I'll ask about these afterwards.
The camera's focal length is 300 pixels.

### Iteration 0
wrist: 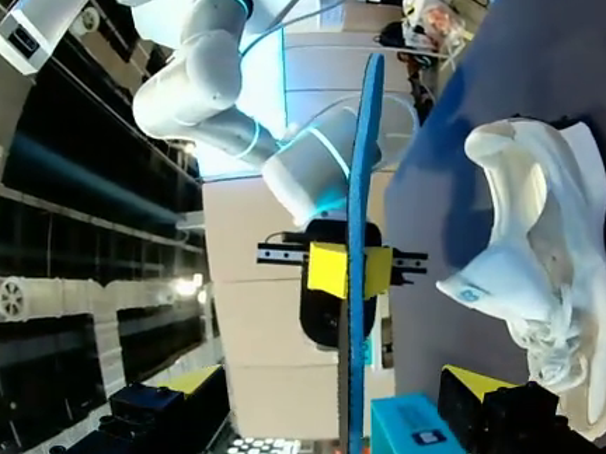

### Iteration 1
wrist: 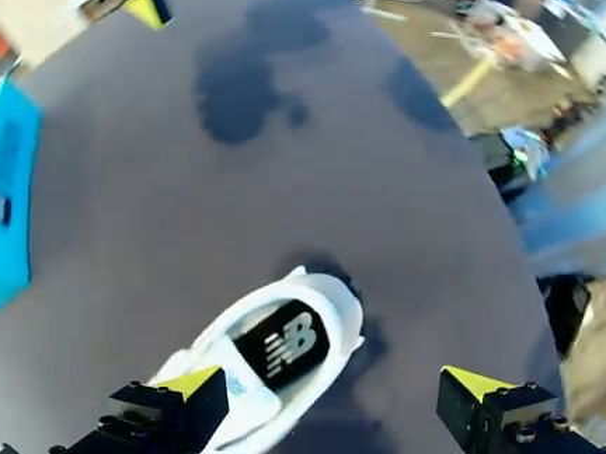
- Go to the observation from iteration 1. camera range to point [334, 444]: 23 cm
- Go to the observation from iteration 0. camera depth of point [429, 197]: 60 cm

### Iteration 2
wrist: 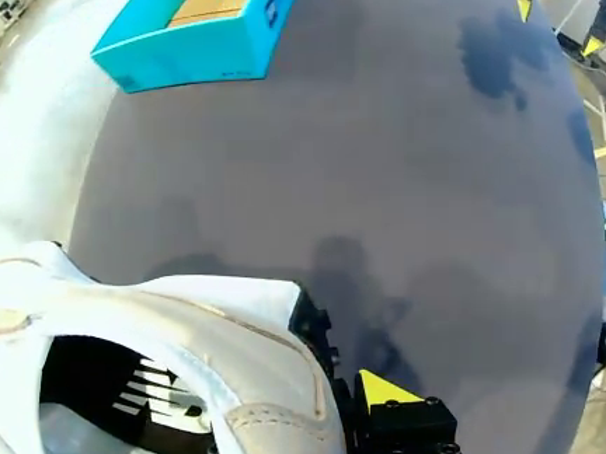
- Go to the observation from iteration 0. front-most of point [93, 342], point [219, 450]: point [93, 342]
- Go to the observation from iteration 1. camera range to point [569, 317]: 63 cm
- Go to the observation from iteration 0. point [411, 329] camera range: 75 cm
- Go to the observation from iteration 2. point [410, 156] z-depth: 39 cm
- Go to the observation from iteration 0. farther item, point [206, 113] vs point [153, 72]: point [153, 72]
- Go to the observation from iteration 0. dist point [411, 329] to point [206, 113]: 72 cm
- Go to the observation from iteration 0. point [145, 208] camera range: 567 cm
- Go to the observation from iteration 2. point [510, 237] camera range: 35 cm
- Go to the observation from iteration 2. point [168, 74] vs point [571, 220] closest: point [571, 220]
